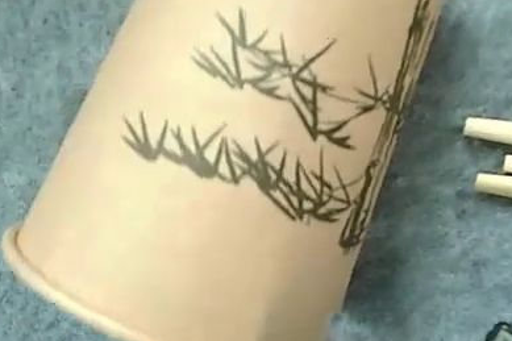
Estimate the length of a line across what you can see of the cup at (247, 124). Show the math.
True span ≈ 5.9 cm
Edges: (97, 72), (386, 172)
Span in pixels = √((386 - 97)² + (172 - 72)²) = 306 px
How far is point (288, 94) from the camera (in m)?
0.100
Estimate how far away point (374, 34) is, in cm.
10.3
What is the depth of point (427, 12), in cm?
11.0
